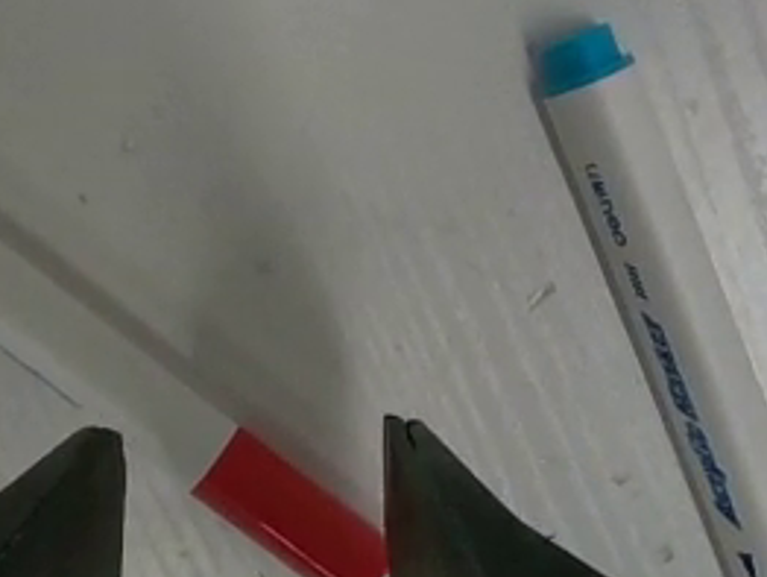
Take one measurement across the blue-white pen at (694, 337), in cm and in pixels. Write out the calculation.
Real span ≈ 1.4 cm
Edges: (639, 360), (734, 321)
Span in the image = √((734 - 639)² + (360 - 321)²) = 103 px
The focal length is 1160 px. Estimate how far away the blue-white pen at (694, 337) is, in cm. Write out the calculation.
Depth = focal length × real span / span in the image = 1160 × 1.4 / 103 = 15.8 cm
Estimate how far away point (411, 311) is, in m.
0.170
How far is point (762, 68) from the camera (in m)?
0.159
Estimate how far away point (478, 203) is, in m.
0.166
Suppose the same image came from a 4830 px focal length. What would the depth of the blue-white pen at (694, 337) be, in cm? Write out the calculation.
Depth = focal length × real span / span in the image = 4830 × 1.4 / 103 = 65.7 cm
